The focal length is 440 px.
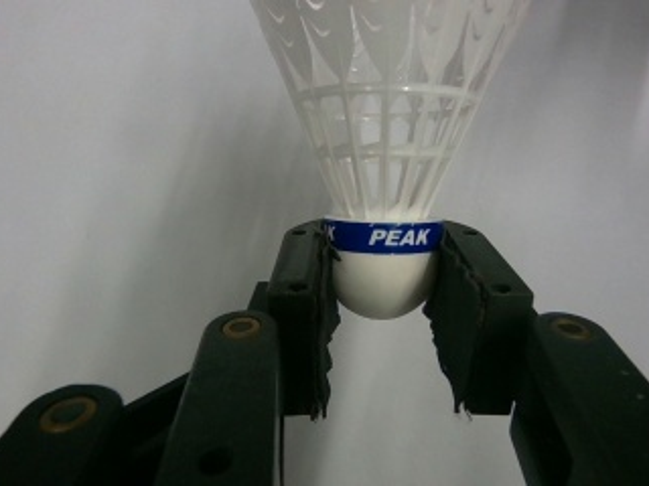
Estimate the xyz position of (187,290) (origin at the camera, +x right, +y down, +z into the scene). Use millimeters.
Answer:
(-53, 19, 173)

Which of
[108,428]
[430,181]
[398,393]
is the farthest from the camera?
[398,393]

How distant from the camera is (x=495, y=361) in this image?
7.3cm

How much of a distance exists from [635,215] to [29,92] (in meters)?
0.25

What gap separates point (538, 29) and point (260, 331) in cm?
18.5

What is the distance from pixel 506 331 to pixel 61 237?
17.0cm

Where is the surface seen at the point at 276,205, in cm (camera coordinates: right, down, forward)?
(-1.9, -1.5, 17.6)

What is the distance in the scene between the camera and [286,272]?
0.08m

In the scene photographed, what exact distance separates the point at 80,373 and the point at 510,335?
0.529ft

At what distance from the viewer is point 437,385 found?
0.17 metres

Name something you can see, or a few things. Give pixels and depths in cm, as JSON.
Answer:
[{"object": "white plastic shuttlecock", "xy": [386, 112], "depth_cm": 6.8}]

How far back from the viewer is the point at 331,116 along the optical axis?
0.07 m

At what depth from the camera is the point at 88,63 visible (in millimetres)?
185

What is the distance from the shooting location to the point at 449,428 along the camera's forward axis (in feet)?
0.54

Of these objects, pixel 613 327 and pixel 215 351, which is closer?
pixel 215 351

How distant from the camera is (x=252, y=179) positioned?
17.8 centimetres

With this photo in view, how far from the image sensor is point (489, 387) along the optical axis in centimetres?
7.6

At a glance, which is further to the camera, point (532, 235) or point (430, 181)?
point (532, 235)
